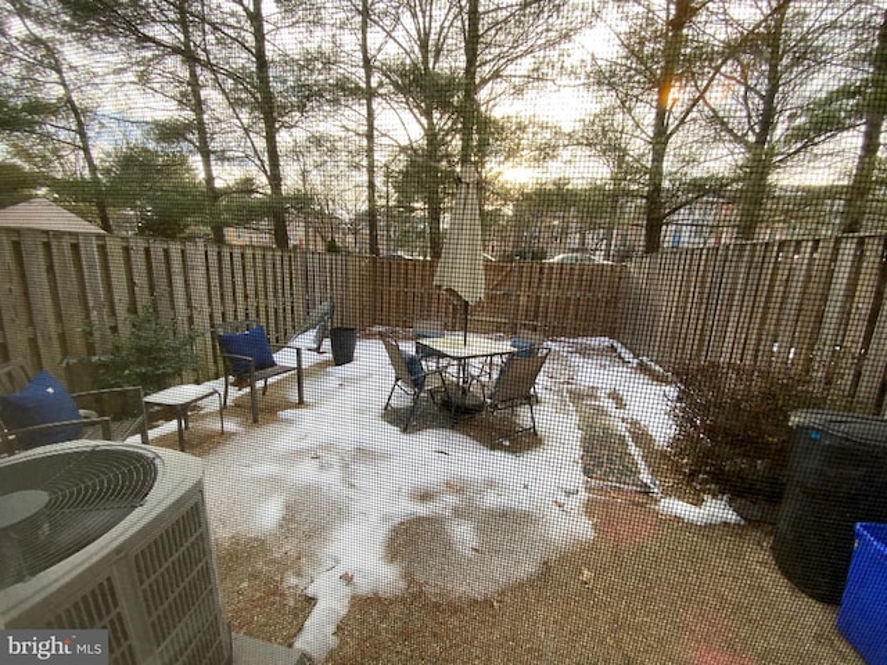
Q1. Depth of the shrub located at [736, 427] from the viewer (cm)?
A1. I'd estimate 256.5 cm.

